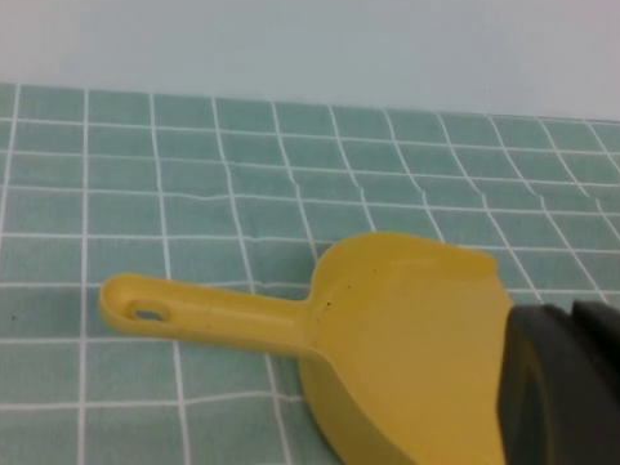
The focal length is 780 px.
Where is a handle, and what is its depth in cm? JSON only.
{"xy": [138, 304], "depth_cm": 37.4}
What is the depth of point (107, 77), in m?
0.633
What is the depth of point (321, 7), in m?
0.621
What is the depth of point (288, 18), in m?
0.624
